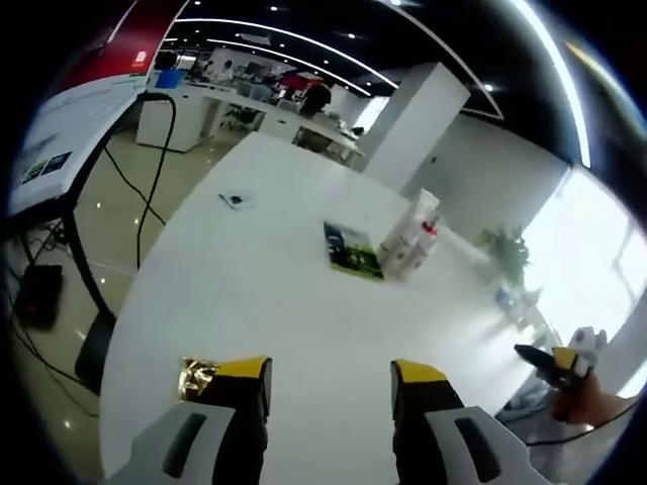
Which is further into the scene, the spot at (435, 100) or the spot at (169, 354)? The spot at (435, 100)
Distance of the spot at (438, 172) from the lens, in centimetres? About 290 centimetres
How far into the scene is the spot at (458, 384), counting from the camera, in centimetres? About 30 centimetres
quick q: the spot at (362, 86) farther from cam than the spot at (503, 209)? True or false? True
